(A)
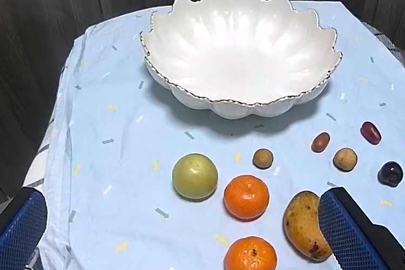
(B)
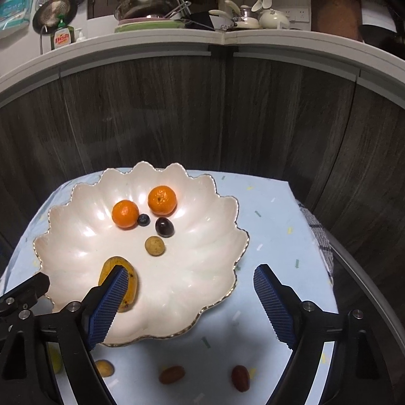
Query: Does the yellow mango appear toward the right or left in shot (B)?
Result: left
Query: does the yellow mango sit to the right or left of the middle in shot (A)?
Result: right
